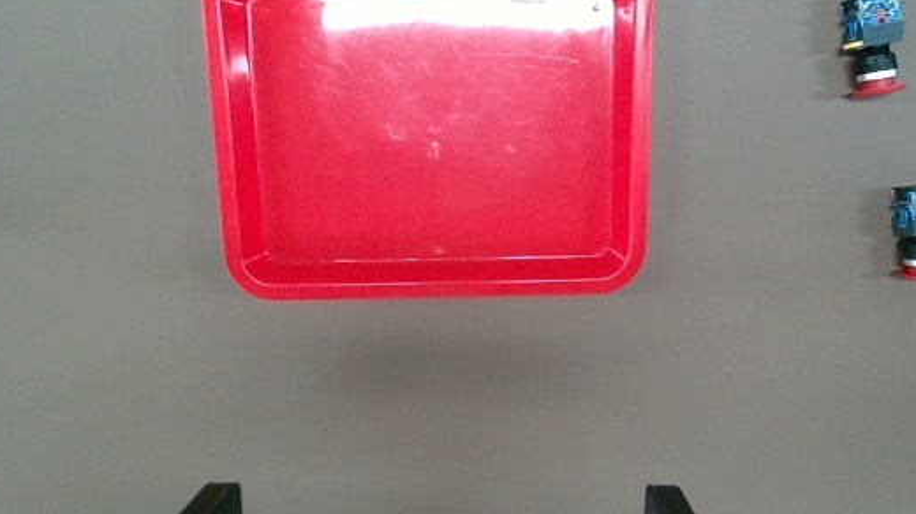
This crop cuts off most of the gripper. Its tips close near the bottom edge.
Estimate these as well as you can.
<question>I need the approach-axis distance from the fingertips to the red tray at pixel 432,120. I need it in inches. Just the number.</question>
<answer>15.4</answer>
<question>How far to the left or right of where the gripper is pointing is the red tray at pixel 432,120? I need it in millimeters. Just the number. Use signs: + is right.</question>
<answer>-35</answer>
